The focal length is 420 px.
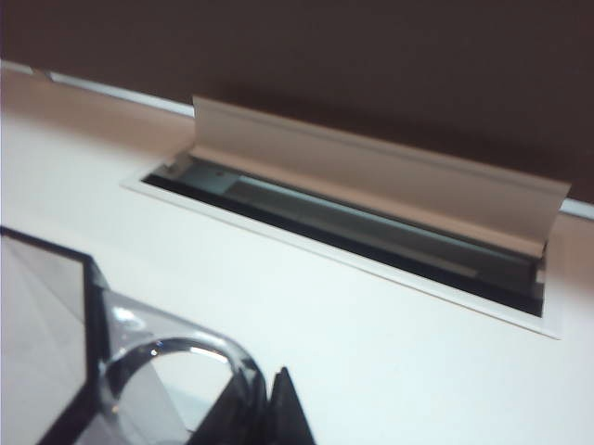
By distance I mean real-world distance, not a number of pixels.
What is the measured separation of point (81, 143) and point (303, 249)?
0.317 m

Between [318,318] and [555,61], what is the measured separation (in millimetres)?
251

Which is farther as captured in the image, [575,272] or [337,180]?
[337,180]

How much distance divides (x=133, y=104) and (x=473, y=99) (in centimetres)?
44.2

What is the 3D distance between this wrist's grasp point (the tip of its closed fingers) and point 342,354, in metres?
0.188

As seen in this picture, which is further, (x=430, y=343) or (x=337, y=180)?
(x=337, y=180)

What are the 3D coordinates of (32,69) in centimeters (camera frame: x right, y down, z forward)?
(-41.1, -23.1, 64.2)

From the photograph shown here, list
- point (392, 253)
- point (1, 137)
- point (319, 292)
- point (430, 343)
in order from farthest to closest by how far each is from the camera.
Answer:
1. point (1, 137)
2. point (392, 253)
3. point (319, 292)
4. point (430, 343)

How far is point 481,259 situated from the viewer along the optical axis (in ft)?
1.131

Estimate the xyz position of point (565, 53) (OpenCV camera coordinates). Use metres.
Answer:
(0.186, -0.119, 0.299)

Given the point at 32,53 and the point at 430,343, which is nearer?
the point at 430,343

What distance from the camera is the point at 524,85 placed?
0.326 metres

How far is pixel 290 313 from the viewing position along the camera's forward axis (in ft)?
0.984

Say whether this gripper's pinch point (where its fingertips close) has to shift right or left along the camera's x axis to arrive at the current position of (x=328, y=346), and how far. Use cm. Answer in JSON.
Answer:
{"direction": "right", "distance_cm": 2.6}

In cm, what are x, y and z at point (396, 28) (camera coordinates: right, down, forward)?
(7.7, -15.7, 34.5)

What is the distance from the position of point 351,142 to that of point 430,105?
2.98 inches

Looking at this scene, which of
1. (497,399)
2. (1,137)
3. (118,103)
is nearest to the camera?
(497,399)

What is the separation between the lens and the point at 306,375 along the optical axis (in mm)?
262

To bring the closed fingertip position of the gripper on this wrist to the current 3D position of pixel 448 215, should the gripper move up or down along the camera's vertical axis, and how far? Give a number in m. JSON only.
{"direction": "up", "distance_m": 0.042}

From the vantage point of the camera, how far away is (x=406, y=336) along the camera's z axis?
285mm

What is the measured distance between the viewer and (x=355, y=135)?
392mm

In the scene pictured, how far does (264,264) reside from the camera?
13.34 inches

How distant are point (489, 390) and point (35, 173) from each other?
0.458 meters

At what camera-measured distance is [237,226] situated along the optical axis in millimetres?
376

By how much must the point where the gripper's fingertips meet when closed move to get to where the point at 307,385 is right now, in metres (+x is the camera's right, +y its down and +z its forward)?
(0.012, 0.063, 0.161)

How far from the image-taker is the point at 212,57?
455 millimetres

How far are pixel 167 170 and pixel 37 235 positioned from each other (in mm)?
137
